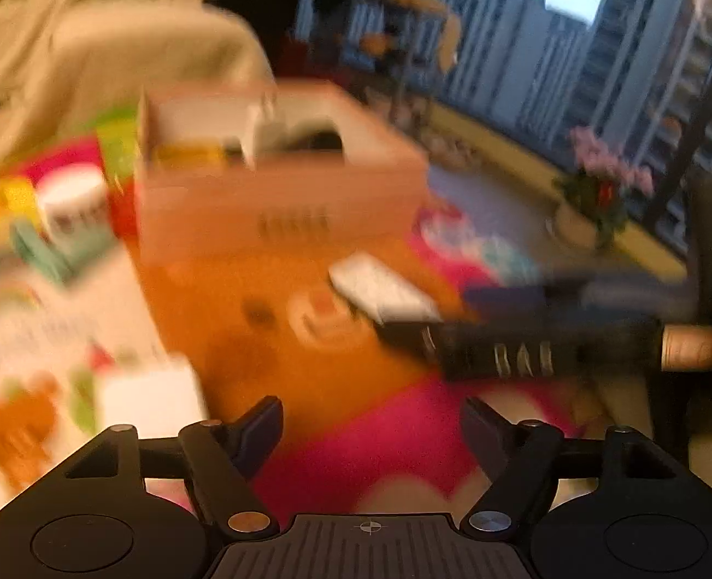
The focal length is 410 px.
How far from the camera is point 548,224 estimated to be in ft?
5.632

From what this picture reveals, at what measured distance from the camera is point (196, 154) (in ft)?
1.061

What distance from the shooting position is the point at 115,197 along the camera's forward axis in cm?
27.8

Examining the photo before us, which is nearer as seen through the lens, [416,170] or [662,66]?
[416,170]

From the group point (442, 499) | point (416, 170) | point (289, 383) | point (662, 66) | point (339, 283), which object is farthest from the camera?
point (662, 66)

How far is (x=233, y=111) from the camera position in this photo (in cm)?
36.9

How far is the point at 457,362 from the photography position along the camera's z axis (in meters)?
0.155

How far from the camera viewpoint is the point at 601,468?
68mm

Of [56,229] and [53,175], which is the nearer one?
[56,229]

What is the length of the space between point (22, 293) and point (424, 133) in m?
2.345

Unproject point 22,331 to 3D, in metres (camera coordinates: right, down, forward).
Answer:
(-0.193, 0.022, 0.176)

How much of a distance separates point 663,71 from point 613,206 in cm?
100.6

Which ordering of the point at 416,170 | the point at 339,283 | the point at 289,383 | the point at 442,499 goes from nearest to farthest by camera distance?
the point at 442,499 → the point at 289,383 → the point at 339,283 → the point at 416,170

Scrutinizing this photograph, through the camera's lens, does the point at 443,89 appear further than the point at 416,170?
Yes

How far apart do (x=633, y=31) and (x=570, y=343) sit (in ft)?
8.108

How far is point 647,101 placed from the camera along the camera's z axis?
5.356 ft

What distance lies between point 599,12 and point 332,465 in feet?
8.510

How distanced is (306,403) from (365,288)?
88 mm

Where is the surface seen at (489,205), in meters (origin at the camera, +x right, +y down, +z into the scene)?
(0.594, -0.378, 1.739)

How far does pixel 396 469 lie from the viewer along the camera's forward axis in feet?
0.568

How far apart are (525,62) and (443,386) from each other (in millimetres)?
2528

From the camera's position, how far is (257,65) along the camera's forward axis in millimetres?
459

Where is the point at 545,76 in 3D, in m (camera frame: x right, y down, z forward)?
(1.115, -1.284, 2.007)
